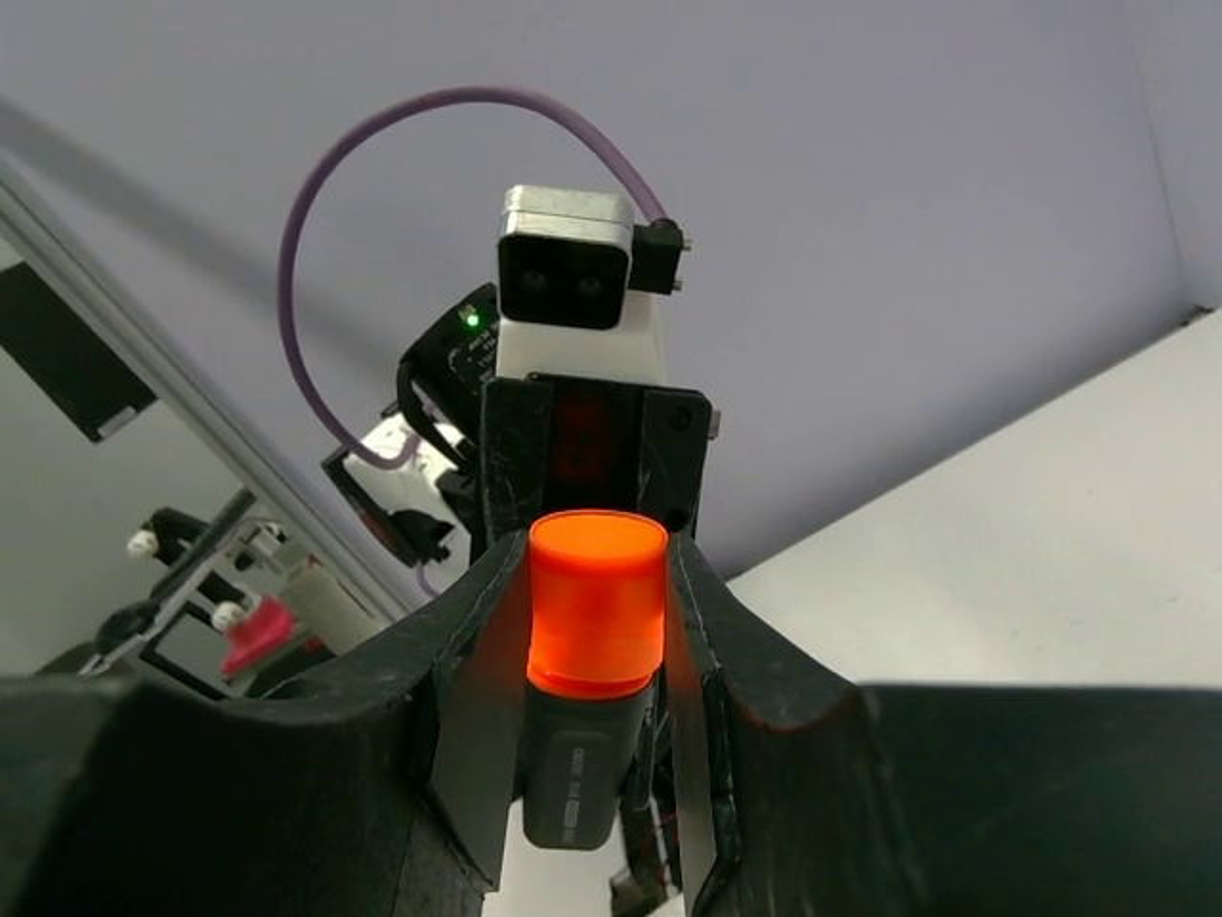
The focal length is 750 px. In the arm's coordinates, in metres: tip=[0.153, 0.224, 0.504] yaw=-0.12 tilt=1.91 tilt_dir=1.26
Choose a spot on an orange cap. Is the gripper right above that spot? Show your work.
Orange cap: pixel (596, 598)
Spot straight below the gripper: below the picture
Gap right in the picture ≈ 0.000 m
Gap up in the picture ≈ -0.014 m (measured in the arm's xy plane; from this camera angle, the point appears above the landing spot)
Picture right, in the arm's axes = (cos(yaw), sin(yaw)) = (cos(-0.12), sin(-0.12)) = (0.993, -0.120)
Picture up, in the arm's axes = (-sin(yaw), cos(yaw)) = (0.120, 0.993)
Move = gap right * picture right + gap up * picture up = 0.000 * (0.993, -0.120) + (-0.014) * (0.120, 0.993) = (-0.002, -0.014) m
New position = tip + move = (0.153, 0.224) + (-0.002, -0.014) = (0.151, 0.210) m
Length of the move = sqrt((-0.002)^2 + (-0.014)^2) = 0.014 m
Lined up (within 0.02 m)? 0.014 < 0.02, so yes
